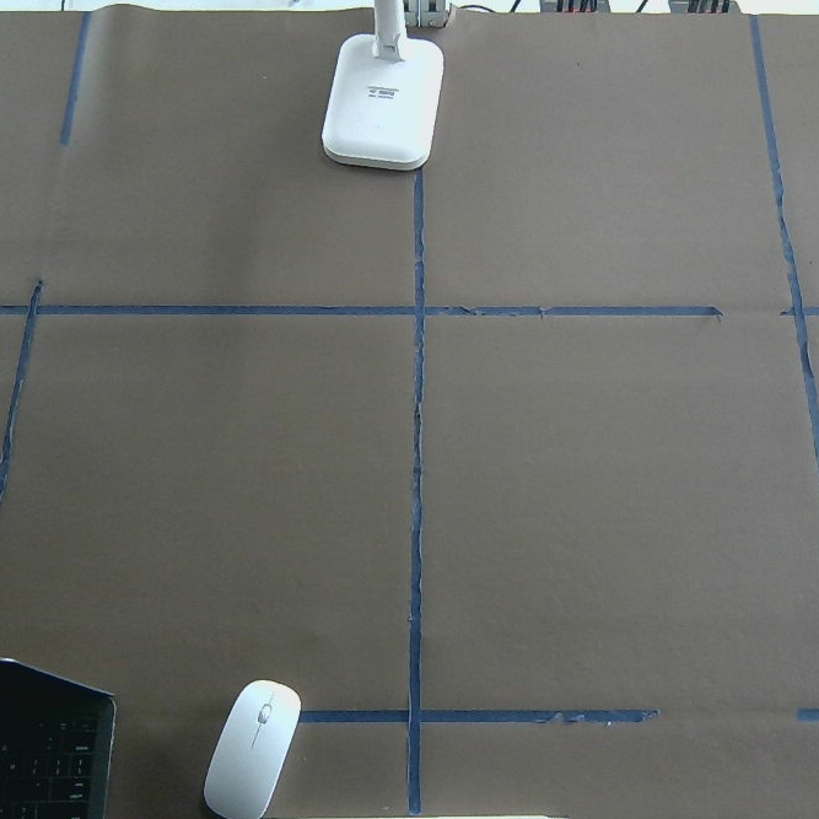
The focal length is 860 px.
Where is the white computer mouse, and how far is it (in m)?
(260, 725), 0.729 m
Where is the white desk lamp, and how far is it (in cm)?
(381, 112), 95.7 cm
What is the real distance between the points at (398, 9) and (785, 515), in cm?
65.9
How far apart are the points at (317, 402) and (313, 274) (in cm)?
14.5
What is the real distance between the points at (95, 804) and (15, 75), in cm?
79.6
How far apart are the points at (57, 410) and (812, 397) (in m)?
0.755
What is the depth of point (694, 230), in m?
0.934
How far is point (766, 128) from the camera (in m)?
0.981
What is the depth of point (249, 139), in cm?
97.2
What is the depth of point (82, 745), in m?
0.735
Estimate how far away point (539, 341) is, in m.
0.888
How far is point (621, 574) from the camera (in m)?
0.797
